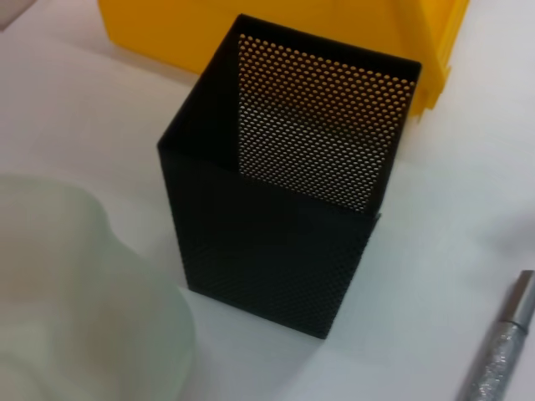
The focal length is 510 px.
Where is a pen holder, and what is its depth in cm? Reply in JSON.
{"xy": [284, 216], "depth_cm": 16.3}
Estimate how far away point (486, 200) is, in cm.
28.3
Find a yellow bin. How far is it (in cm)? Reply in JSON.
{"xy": [180, 29], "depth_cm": 29.8}
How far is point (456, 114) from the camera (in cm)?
31.7
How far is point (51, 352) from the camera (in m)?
0.23
